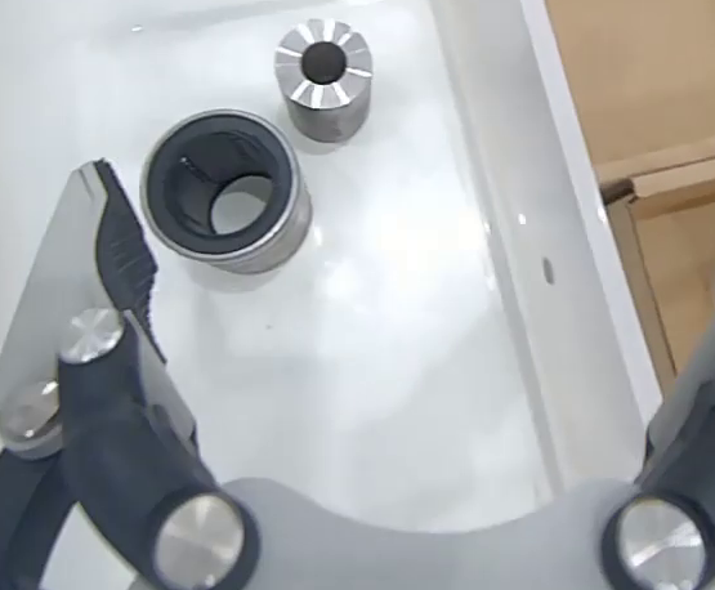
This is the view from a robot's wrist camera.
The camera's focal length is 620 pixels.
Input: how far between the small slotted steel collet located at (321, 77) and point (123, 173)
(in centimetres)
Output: Roughly 10.3 cm.
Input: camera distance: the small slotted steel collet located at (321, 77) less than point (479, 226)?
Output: Yes.
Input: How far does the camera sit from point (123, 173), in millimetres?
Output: Roughly 282 mm.
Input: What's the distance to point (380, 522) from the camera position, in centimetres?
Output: Roughly 27.8 cm.
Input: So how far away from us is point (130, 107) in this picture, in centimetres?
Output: Roughly 28.2 cm.
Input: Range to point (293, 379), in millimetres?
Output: Roughly 279 mm.
